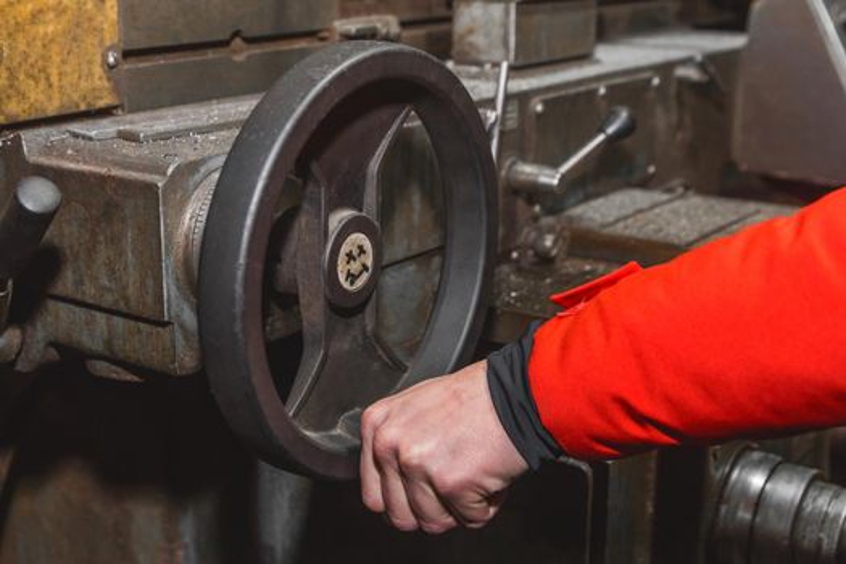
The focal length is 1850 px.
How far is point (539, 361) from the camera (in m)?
1.047
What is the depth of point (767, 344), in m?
0.991
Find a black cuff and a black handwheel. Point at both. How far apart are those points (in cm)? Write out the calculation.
Black cuff: at (519, 402), depth ≈ 105.5 cm
Black handwheel: at (337, 248), depth ≈ 110.2 cm
Offset in the image plane ≈ 13.8 cm
Depth offset = 110.2 − 105.5 = 4.7 cm
Straight-line distance = √(offset in the image plane² + depth offset²) = √(13.8² + 4.7²) = 14.6 cm
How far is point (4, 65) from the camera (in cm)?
117.0
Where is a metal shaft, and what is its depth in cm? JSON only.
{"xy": [500, 110], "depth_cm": 133.6}
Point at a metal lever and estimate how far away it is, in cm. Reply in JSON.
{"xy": [582, 155], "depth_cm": 136.5}
